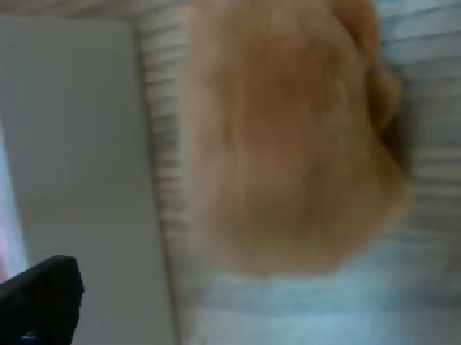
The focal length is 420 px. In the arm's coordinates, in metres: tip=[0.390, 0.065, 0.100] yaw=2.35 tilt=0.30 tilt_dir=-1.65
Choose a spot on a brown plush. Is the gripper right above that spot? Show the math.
Brown plush: pixel (297, 181)
Going straight down, the gripper lands at: (295, 226)
Error right in the picture ≈ 0.000 m
Error up in the picture ≈ 0.014 m
Picture right, in the arm's axes = (cos(yaw), sin(yaw)) = (cos(2.35), sin(2.35)) = (-0.703, 0.711)
Picture up, in the arm's axes = (-sin(yaw), cos(yaw)) = (-0.711, -0.703)
Move = error right × picture right + error up × picture up = 0.000 × (-0.703, 0.711) + 0.014 × (-0.711, -0.703) = (-0.010, -0.010) m
Goal = tip + move = (0.390, 0.065) + (-0.010, -0.010) = (0.380, 0.055) m
Distance to move = √((-0.010)² + (-0.010)²) = 0.014 m
Lined up (within 0.02 m)? 0.014 < 0.02, so yes
